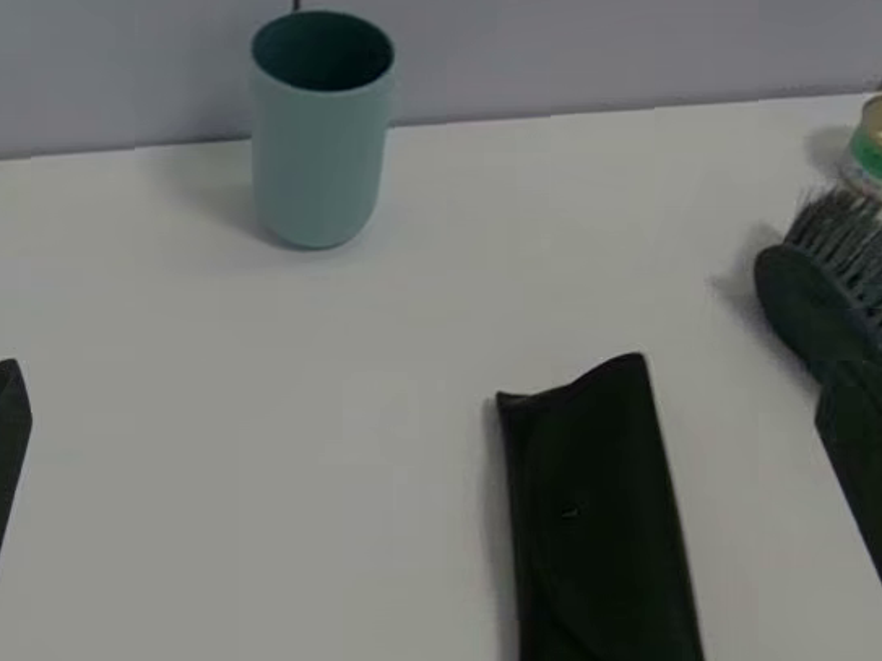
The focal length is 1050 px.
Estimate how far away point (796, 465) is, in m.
0.498
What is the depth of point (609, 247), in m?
0.585
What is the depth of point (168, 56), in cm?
57.6
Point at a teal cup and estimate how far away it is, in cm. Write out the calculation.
Pixel: (317, 49)
Opposite edges: (322, 12), (322, 247)
Size in pixels = 247 − 12 = 235 px
Actual size ≈ 11.8 cm
Distance from the camera = focal length × actual size ÷ size in pixels = 1050 × 11.8 ÷ 235 = 52.7 cm
